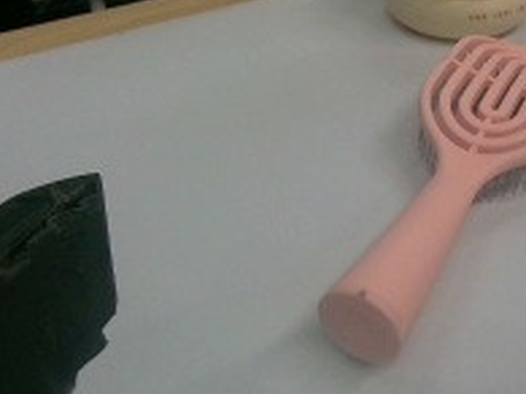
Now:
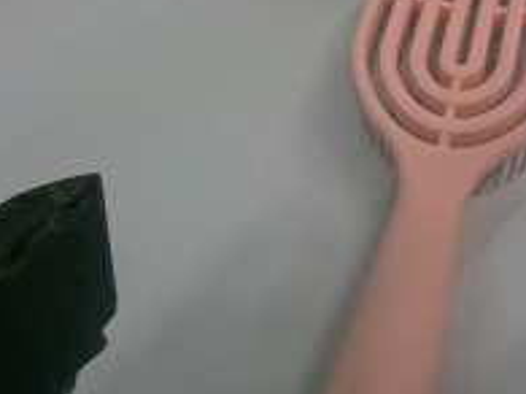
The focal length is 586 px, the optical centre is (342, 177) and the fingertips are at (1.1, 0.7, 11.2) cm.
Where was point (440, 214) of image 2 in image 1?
[460, 184]
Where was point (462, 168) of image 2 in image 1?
[482, 165]
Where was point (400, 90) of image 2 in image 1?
[450, 116]
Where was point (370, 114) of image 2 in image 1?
[427, 126]
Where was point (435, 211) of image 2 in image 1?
[457, 183]
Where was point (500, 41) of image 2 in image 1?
[523, 102]
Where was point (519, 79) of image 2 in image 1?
out of view
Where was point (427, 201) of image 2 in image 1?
[451, 180]
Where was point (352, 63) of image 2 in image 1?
[420, 99]
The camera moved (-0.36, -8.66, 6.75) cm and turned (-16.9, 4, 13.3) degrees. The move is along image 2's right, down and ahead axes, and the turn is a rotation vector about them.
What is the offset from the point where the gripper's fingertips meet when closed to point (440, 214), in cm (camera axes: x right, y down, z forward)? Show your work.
Same point in image 1: (460, 184)
Lens distortion: small
Corrected for the turn = (460, 184) rotated by (16.9, -4, -13.3) degrees = (400, -15)
Parallax in y = -15 - 214 = -229 px
Pixels from centre = -15 - 177 = -192 px
Depth = (focal length · move down - pixels from centre · move ahead) / parallax = (586 · (-8.66) - (-192) · 6.75) / (-229) = (-5074.76 - (-1296)) / (-229) = -3778.76 / (-229) = 16.5 cm
Right of the camera = (x - centre x) · depth / focal length = (440 - 342) · 16.5 / 586 = 2.8 cm
Down from the camera = (y - centre y) · depth / focal length = (214 - 177) · 16.5 / 586 = 1.0 cm
Offset = (right, down, depth) - fingertips = (2.8, 1.0, 16.5) - (1.1, 0.7, 11.2) = (1.7, 0.3, 5.3) cm
Between the fingers? no
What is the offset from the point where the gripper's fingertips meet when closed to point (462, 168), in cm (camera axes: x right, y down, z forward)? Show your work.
Same point in image 1: (482, 165)
Lens distortion: small
Corrected for the turn = (482, 165) rotated by (16.9, -4, -13.3) degrees = (419, -41)
Parallax in y = -41 - 168 = -209 px
Pixels from centre = -41 - 177 = -218 px
Depth = (focal length · move down - pixels from centre · move ahead) / parallax = (586 · (-8.66) - (-218) · 6.75) / (-209) = (-5074.76 - (-1471.5)) / (-209) = -3603.26 / (-209) = 17.2 cm
Right of the camera = (x - centre x) · depth / focal length = (462 - 342) · 17.2 / 586 = 3.5 cm
Down from the camera = (y - centre y) · depth / focal length = (168 - 177) · 17.2 / 586 = -0.3 cm
Offset = (right, down, depth) - fingertips = (3.5, -0.3, 17.2) - (1.1, 0.7, 11.2) = (2.4, -1.0, 6.0) cm
Between the fingers? no
